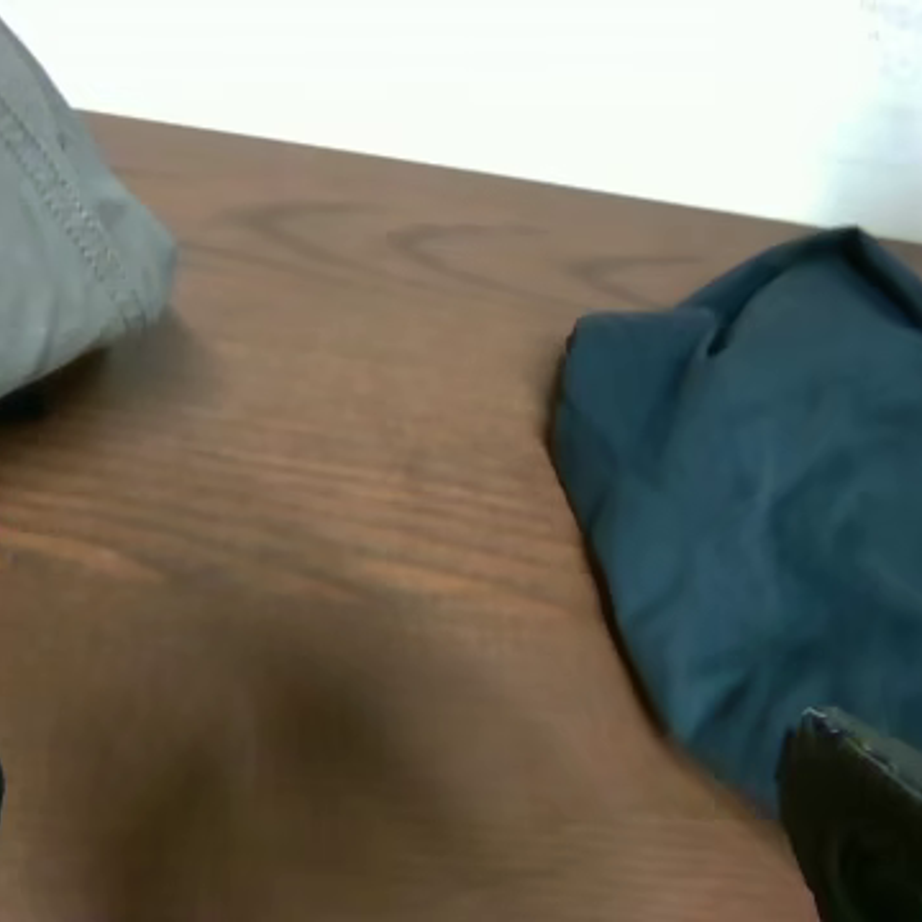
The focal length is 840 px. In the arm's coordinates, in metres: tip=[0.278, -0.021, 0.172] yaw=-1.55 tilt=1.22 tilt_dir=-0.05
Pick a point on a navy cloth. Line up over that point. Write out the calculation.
Navy cloth: pixel (805, 485)
Where the gripper would land: below the picture
Offset right in the picture ≈ 0.200 m
Offset up in the picture ≈ 0.191 m
Picture right, in the arm's axes = (cos(yaw), sin(yaw)) = (cos(-1.55), sin(-1.55)) = (0.021, -1.000)
Picture up, in the arm's axes = (-sin(yaw), cos(yaw)) = (1.000, 0.021)
Move = offset right · picture right + offset up · picture up = 0.200 · (0.021, -1.000) + 0.191 · (1.000, 0.021) = (0.195, -0.196) m
New position = tip + move = (0.278, -0.021) + (0.195, -0.196) = (0.473, -0.217) m
Length of the move = √(0.195² + (-0.196)²) = 0.276 m
Lined up to begin with (within 0.02 m)? 0.276 ≥ 0.02, so no
